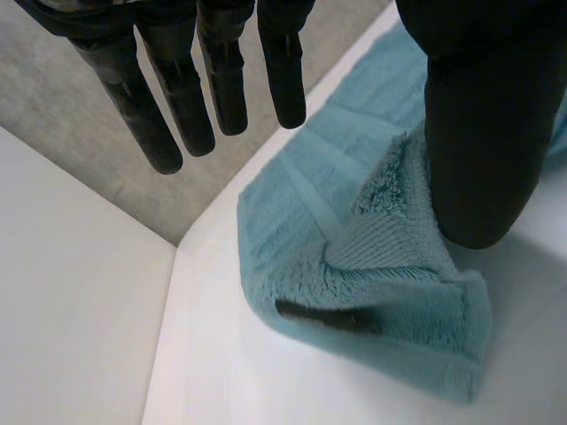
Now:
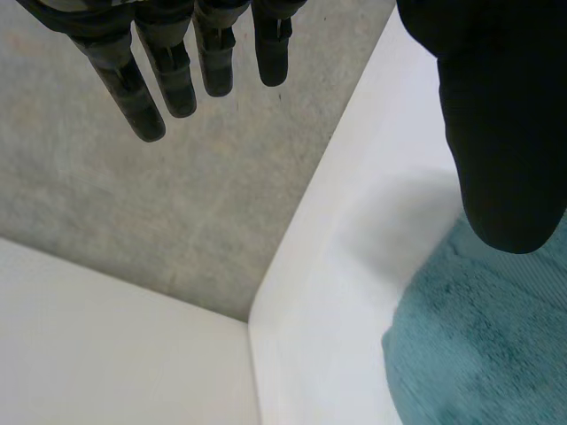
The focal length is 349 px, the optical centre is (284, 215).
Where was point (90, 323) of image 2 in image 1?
[34, 199]
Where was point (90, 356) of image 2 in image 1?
[28, 223]
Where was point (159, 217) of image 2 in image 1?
[123, 130]
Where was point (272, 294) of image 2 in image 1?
[205, 225]
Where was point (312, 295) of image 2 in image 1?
[234, 227]
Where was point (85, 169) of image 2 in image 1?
[63, 62]
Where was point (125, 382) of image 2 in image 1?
[54, 252]
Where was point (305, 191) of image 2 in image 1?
[260, 148]
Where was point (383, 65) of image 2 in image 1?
[355, 58]
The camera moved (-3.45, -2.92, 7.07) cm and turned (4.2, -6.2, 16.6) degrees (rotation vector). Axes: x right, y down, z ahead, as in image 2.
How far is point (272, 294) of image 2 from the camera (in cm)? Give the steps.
Same point in image 1: (205, 225)
Lens distortion: small
Without the rotation = (205, 225) rotated by (-4.2, 6.2, -16.6) degrees = (253, 267)
Shift in y = 267 - 294 = -27 px
Pixels from centre = 267 - 215 = 52 px
Depth = (focal length * move down - pixels from centre * move ahead) / shift = (349 * (-2.92) - 52 * 7.07) / (-27) = (-1019.08 - 367.64) / (-27) = -1386.72 / (-27) = 51.4 cm
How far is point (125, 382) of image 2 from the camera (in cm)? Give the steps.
Same point in image 1: (54, 252)
Lens distortion: small
Without the rotation = (54, 252) rotated by (-4.2, 6.2, -16.6) degrees = (123, 331)
Shift in y = 331 - 382 = -51 px
Pixels from centre = 331 - 215 = 116 px
Depth = (focal length * move down - pixels from centre * move ahead) / shift = (349 * (-2.92) - 116 * 7.07) / (-51) = (-1019.08 - 820.12) / (-51) = -1839.2 / (-51) = 36.1 cm
